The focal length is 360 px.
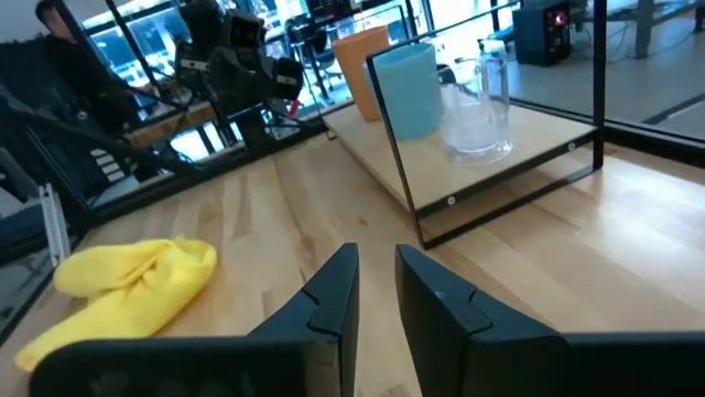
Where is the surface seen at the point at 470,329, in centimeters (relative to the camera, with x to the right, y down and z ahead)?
(2.1, 2.2, 6.2)

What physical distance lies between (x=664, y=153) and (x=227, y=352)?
0.439 metres

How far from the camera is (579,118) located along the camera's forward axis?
1.360 feet

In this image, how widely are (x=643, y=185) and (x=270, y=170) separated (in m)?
0.519

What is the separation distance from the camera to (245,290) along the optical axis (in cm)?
37.0

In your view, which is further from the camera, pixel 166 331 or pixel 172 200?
pixel 172 200

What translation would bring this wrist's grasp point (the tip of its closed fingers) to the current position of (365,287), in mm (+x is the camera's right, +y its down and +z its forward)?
(2, 60, 211)

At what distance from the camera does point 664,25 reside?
2.869 m

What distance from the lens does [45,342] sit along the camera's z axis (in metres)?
0.346

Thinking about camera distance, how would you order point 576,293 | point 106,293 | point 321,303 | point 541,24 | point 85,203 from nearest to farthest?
point 321,303
point 576,293
point 106,293
point 85,203
point 541,24

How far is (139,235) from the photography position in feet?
1.905

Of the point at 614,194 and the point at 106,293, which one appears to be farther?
the point at 106,293

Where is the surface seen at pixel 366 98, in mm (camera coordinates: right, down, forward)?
(23, -147, 531)

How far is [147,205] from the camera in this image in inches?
27.23

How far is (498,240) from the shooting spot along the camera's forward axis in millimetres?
316

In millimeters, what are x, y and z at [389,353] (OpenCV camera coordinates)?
(28, 110, 256)

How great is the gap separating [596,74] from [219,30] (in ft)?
1.569

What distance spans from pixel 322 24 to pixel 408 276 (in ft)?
13.917

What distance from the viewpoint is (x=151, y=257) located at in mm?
427

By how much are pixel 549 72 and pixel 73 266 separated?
3564 mm

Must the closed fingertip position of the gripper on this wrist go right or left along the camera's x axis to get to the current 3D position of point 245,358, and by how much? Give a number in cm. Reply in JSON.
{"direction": "left", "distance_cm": 2.1}

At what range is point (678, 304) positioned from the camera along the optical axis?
22.2 cm

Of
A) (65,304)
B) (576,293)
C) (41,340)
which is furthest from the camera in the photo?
(65,304)

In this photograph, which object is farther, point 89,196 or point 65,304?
point 89,196

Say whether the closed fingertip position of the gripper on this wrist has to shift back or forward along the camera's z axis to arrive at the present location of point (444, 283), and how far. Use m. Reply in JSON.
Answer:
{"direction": "back", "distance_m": 0.029}

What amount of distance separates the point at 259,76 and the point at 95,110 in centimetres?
167.9

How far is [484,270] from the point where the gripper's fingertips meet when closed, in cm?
21.2
